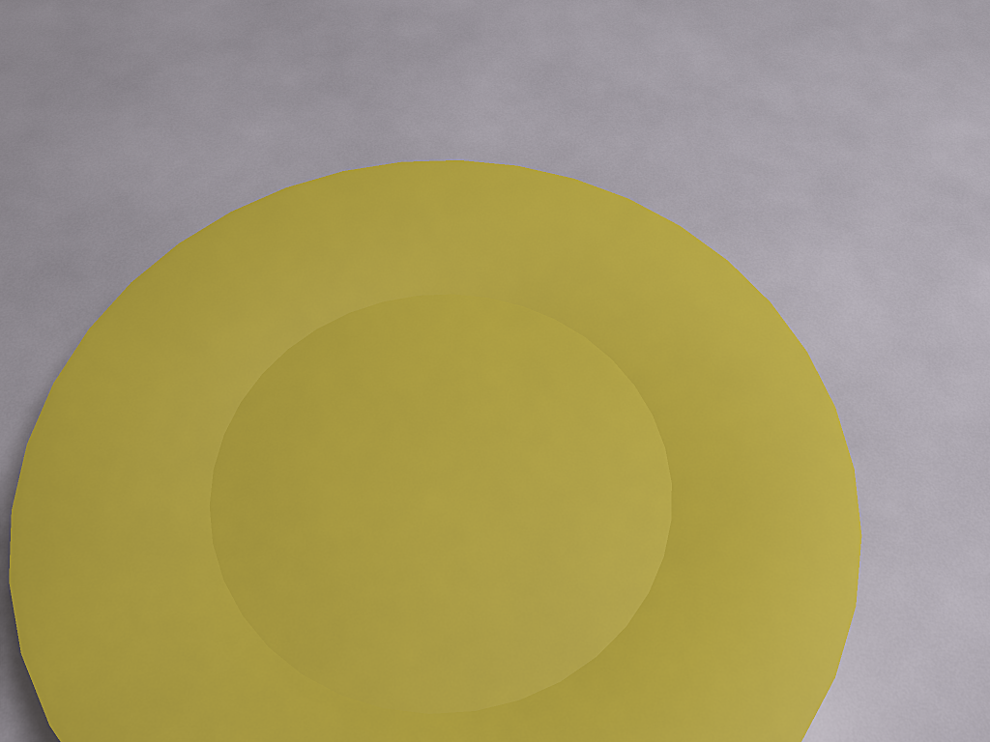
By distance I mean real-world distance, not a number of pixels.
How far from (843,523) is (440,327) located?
140 mm

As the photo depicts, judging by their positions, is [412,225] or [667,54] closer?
[412,225]

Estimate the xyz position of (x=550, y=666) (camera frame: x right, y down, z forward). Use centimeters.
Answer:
(1.5, 8.0, 25.5)

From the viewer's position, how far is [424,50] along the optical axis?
398 mm

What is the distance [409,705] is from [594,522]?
2.92 inches

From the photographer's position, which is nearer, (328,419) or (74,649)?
(74,649)

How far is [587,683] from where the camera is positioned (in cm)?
25.1

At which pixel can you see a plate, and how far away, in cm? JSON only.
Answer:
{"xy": [436, 481], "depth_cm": 28.4}

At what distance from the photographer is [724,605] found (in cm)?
25.8

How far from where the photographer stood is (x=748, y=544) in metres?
0.268

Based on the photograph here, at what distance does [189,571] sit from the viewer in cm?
26.4

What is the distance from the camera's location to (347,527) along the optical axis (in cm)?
27.5

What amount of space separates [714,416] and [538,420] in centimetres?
5.5

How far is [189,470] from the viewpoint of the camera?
28.1 centimetres

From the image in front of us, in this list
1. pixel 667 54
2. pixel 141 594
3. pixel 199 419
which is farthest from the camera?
pixel 667 54

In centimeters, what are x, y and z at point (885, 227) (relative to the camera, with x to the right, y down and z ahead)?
(14.5, -5.3, 34.9)

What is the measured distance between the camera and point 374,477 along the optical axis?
28.4 cm

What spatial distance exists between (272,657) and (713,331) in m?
0.168
